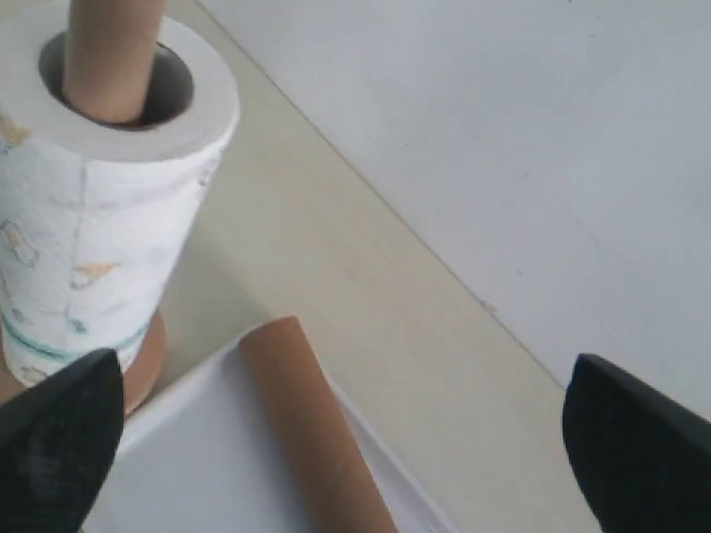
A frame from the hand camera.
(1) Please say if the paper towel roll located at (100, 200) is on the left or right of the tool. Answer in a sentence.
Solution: To line up with the paper towel roll located at (100, 200), the gripper must shift left.
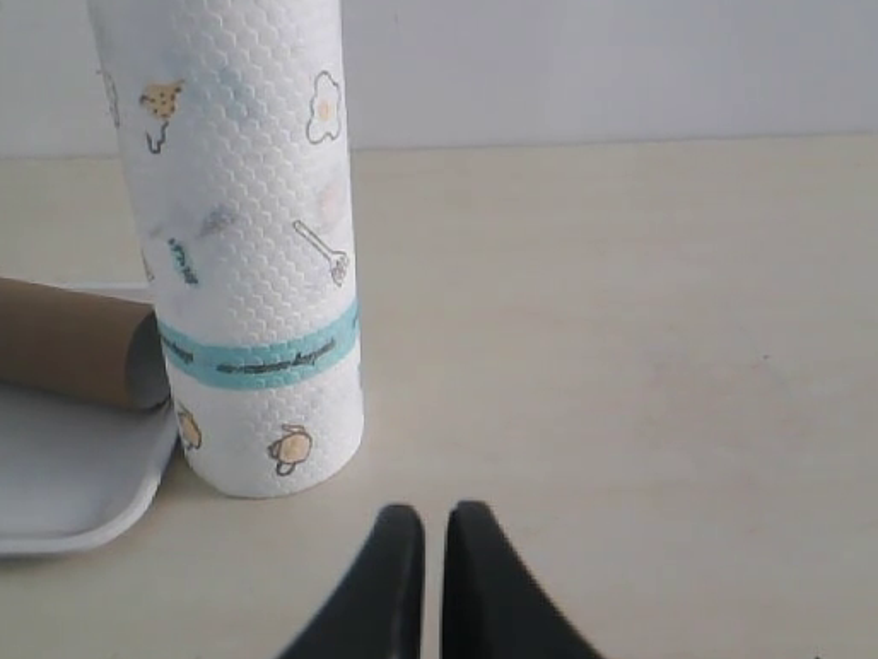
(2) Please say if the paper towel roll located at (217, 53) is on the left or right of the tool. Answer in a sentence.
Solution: To line up with the paper towel roll located at (217, 53), the gripper must shift left.
